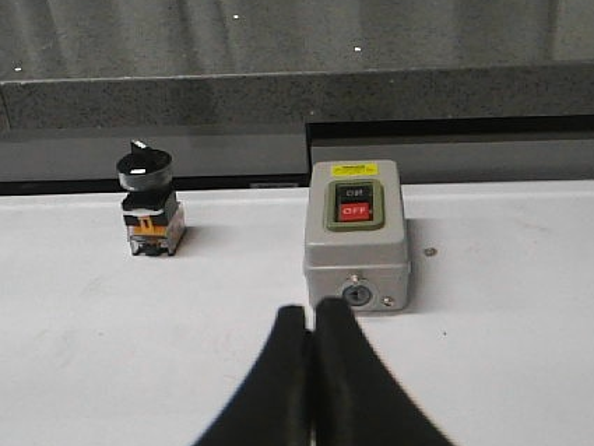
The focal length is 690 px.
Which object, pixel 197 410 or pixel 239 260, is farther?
pixel 239 260

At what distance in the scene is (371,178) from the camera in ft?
1.404

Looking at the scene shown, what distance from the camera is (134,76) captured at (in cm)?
49.5

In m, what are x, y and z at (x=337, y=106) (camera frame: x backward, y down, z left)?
(-0.488, -0.083, -0.029)

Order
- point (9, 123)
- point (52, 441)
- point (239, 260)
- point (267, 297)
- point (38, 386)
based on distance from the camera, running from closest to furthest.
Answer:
point (52, 441) → point (38, 386) → point (267, 297) → point (239, 260) → point (9, 123)

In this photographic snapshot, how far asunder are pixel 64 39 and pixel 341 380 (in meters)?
0.576

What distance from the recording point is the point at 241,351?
0.384 metres

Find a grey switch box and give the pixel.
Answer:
(354, 234)

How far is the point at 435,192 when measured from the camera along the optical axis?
513 millimetres

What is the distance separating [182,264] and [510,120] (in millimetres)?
256

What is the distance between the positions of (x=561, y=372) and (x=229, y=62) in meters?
0.311

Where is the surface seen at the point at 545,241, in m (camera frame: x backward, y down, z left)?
(-0.448, 0.012, -0.161)

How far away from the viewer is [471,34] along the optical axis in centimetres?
52.9

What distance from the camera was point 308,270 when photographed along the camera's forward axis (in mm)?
386

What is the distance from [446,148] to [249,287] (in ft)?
0.618

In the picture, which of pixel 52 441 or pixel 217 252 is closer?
pixel 52 441

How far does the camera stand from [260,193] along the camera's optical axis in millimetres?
532

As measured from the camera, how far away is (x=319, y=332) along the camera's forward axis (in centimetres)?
10.1
